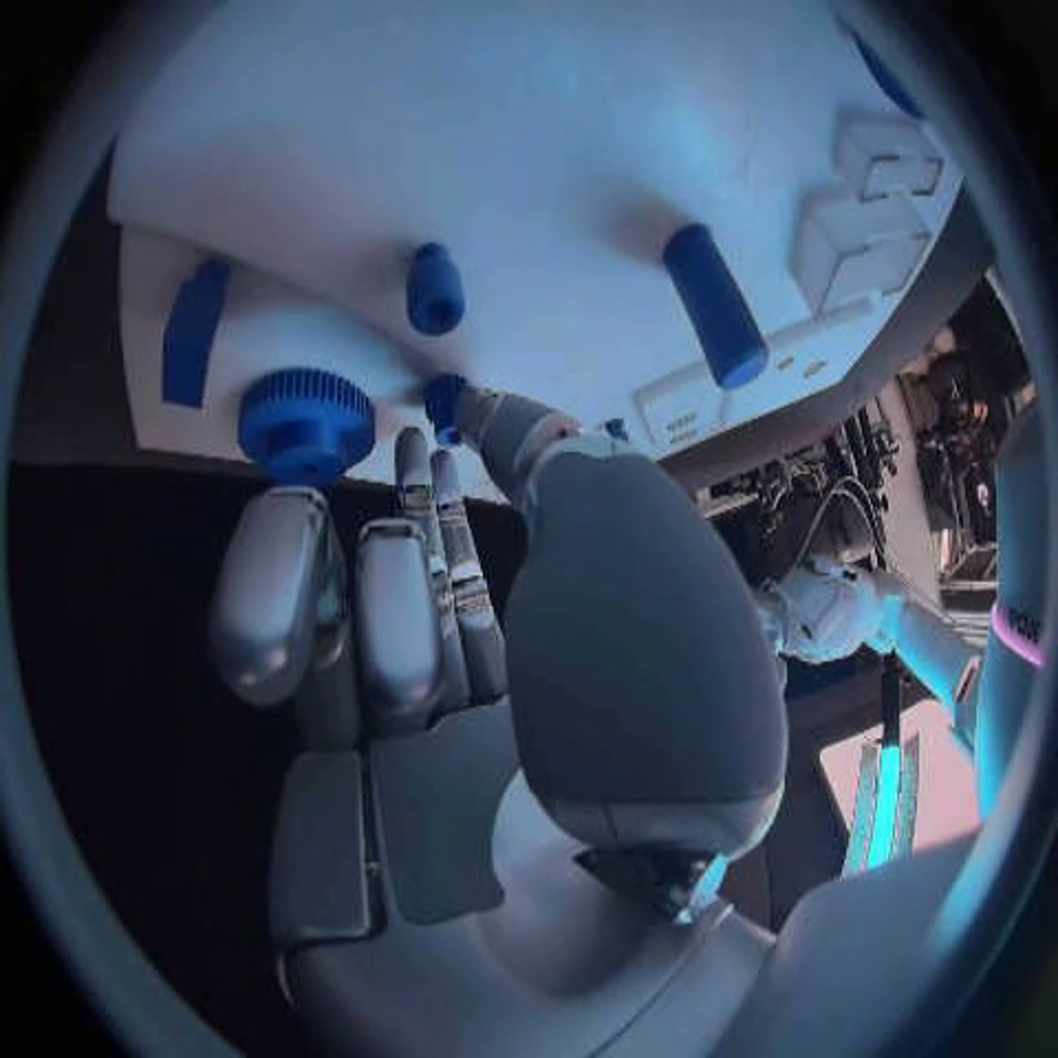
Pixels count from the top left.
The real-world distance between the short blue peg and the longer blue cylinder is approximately 0.070 meters.
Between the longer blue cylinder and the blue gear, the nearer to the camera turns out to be the longer blue cylinder.
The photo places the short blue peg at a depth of 0.054 meters.
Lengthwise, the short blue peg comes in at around 0.019 meters.
